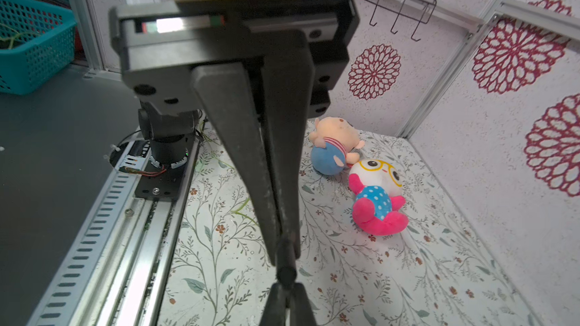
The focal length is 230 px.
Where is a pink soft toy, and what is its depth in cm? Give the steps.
Pixel: (375, 185)
Edge pixels: (372, 159), (382, 235)
Apparent span = sqrt((382 - 372)^2 + (235 - 159)^2) = 77 px
Physical span: about 17.0 cm
Distance from the camera = focal length * physical span / apparent span = 230 * 17.0 / 77 = 50.8 cm
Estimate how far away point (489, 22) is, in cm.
64.8
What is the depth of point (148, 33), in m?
0.09
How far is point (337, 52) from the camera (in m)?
0.11
